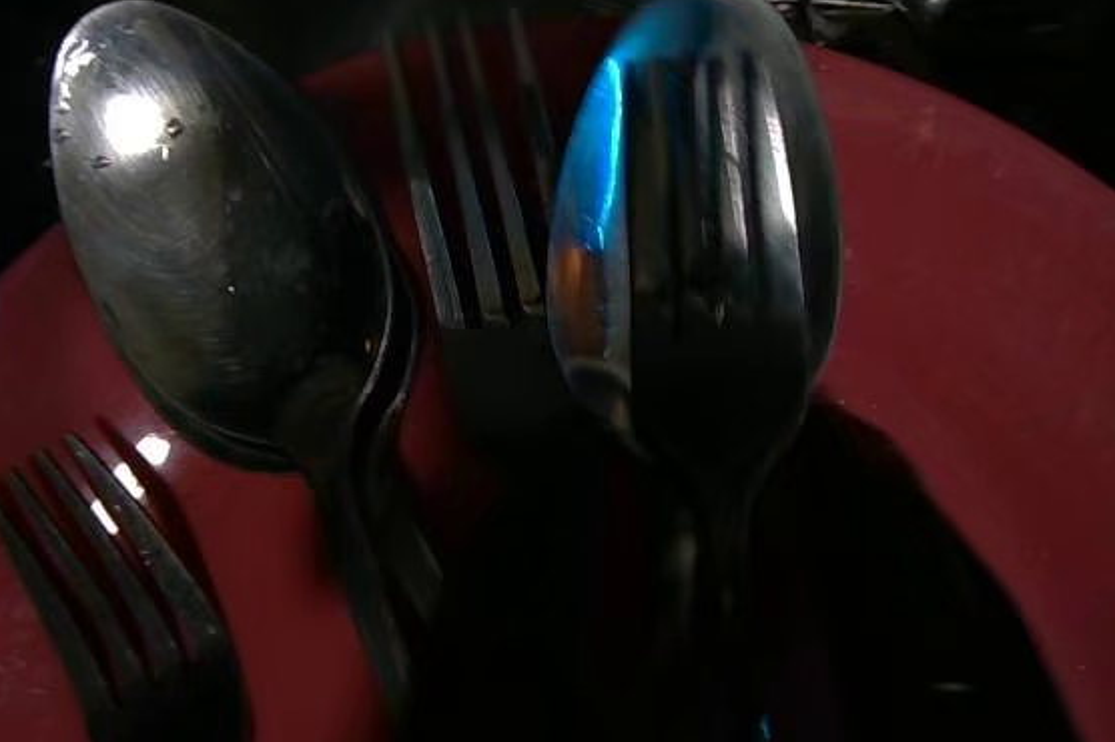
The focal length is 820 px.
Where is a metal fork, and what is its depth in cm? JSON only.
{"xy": [486, 299], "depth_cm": 10.3}
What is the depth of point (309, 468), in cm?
10.1
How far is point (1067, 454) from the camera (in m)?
0.106
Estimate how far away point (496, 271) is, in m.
0.103
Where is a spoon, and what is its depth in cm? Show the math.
Location: (227, 239)
Edges: (161, 410), (390, 269)
Size in the image = √((390 - 161)² + (410 - 269)²) = 269 px
True size ≈ 3.6 cm
Distance = focal length · true size / size in the image = 820 · 3.6 / 269 = 11.0 cm
